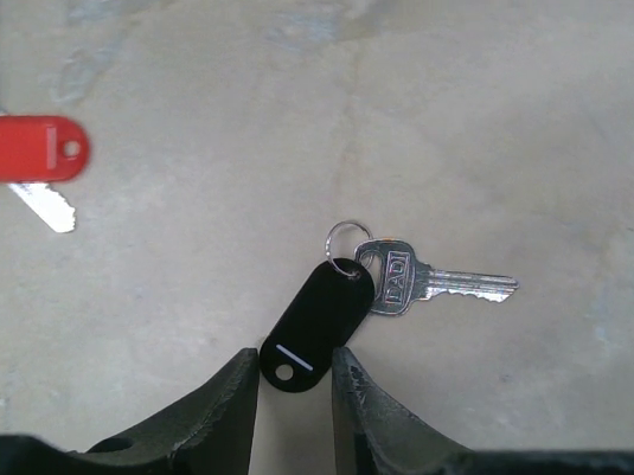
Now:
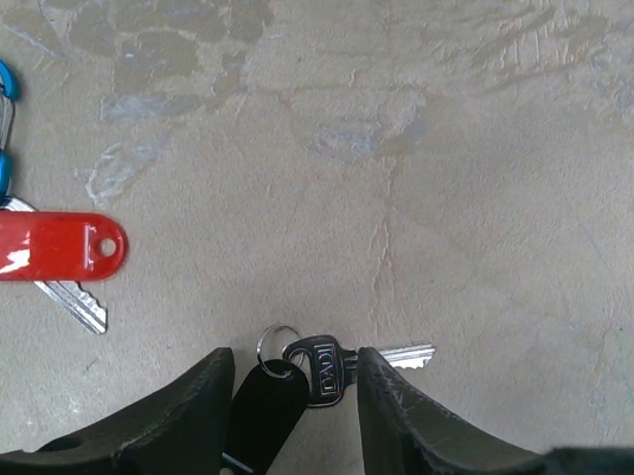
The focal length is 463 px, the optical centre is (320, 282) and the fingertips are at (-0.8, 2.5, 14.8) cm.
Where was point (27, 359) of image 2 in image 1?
[7, 255]
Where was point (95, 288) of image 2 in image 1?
[62, 188]
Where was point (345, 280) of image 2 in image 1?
[303, 176]
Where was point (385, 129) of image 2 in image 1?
[348, 10]
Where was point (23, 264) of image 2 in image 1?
out of view
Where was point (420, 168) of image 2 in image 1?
[386, 51]
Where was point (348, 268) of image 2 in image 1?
[307, 163]
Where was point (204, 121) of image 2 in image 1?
[159, 18]
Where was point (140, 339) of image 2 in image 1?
[104, 237]
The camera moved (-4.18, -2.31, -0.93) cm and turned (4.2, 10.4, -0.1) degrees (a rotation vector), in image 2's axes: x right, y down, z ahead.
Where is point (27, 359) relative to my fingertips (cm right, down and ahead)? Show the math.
In image 1: (7, 255)
Lens distortion: small
Without the rotation = (7, 255) rotated by (-4.2, -10.4, 0.1) degrees = (-134, 287)
Disparity in x = -134 - 27 = -161 px
Pixels from centre = -134 - 320 = -454 px
Depth = (focal length * move right - pixels from centre * move ahead) / disparity = (463 * (-4.18) - (-454) * (-0.93)) / (-161) = (-1935.34 - 422.22) / (-161) = -2357.56 / (-161) = 14.6 cm
Right of the camera = (x - centre x) * depth / focal length = (27 - 320) * 14.6 / 463 = -9.2 cm
Down from the camera = (y - centre y) * depth / focal length = (359 - 282) * 14.6 / 463 = 2.4 cm
From the fingertips = (right, down, depth) - fingertips = (-9.2, 2.4, 14.6) - (-0.8, 2.5, 14.8) = (-8.4, -0.1, -0.2) cm
Would the fingertips close on that exact spot? no
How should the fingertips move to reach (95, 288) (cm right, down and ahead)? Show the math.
In image 1: (62, 188)
Lens distortion: small
Without the rotation = (62, 188) rotated by (-4.2, -10.4, 0.1) degrees = (-57, 212)
Disparity in x = -57 - 95 = -152 px
Pixels from centre = -57 - 320 = -377 px
Depth = (focal length * move right - pixels from centre * move ahead) / disparity = (463 * (-4.18) - (-377) * (-0.93)) / (-152) = (-1935.34 - 350.61) / (-152) = -2285.95 / (-152) = 15.0 cm
Right of the camera = (x - centre x) * depth / focal length = (95 - 320) * 15.0 / 463 = -7.3 cm
Down from the camera = (y - centre y) * depth / focal length = (288 - 282) * 15.0 / 463 = 0.2 cm
From the fingertips = (right, down, depth) - fingertips = (-7.3, 0.2, 15.0) - (-0.8, 2.5, 14.8) = (-6.5, -2.3, 0.2) cm
Would the fingertips close on that exact spot? no
